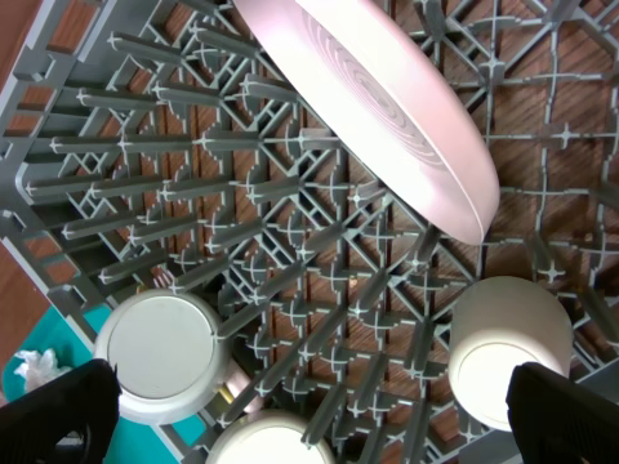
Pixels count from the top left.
Please tell me the depth of the spot at (258, 440) as seen from the camera. A rough figure will do. Spell it out.
thirty-four centimetres
Please tell me the depth of the spot at (311, 154) as seen from the camera. A rough figure will do. Spell it out.
thirty-five centimetres
Please tell me the depth of the spot at (18, 317) as seen from the camera. A rough figure will do. Spell it out.
fifty-six centimetres
